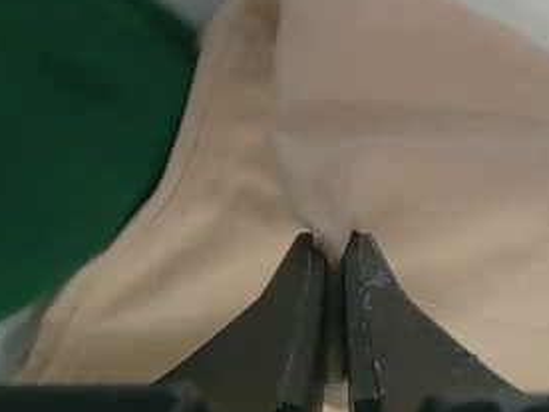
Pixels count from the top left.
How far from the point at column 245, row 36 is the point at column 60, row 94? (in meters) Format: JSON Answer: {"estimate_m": 0.06}
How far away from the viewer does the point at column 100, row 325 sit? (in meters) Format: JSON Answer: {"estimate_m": 0.25}
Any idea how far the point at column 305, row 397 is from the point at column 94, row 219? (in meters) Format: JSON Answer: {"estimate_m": 0.17}
